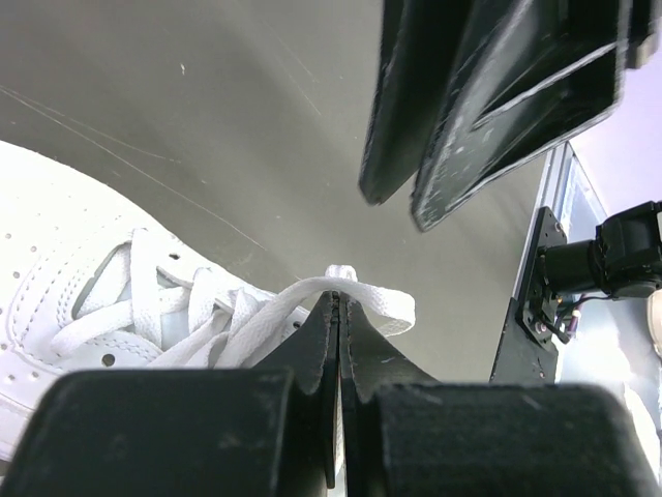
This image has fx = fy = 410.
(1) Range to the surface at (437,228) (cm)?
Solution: Roughly 38.7 centimetres from the viewpoint.
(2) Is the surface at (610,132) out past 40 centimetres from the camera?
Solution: yes
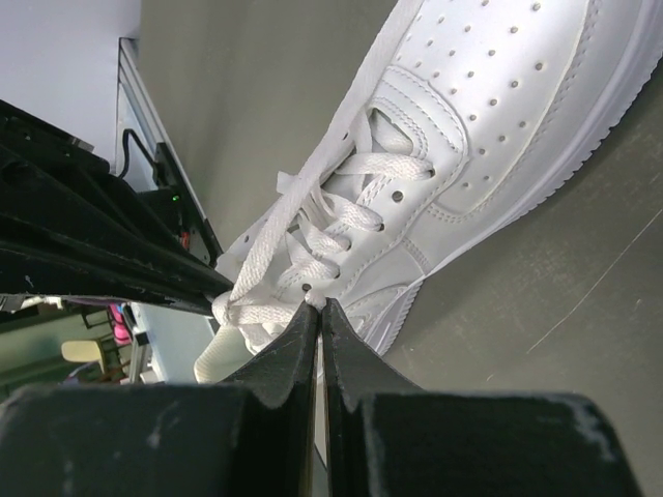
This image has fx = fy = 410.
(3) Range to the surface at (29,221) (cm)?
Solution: Roughly 12.5 centimetres from the viewpoint.
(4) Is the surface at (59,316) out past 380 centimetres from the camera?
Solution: yes
